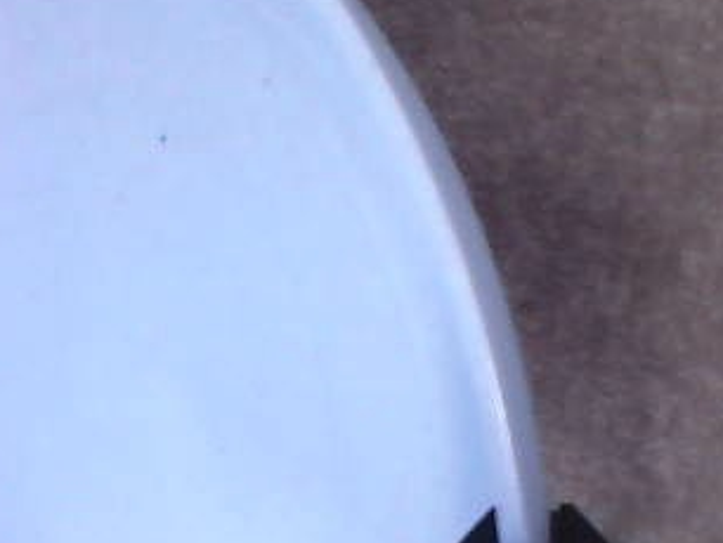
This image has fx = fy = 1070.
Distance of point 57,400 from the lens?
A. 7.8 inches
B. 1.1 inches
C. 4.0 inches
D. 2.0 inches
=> A
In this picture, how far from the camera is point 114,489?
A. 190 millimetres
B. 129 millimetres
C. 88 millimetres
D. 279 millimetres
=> A
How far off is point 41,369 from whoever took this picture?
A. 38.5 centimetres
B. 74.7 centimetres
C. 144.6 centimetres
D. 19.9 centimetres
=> D
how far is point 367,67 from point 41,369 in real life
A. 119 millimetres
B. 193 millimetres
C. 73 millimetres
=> A
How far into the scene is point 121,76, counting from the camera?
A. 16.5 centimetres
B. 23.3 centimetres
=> A
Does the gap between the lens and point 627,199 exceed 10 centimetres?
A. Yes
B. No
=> A
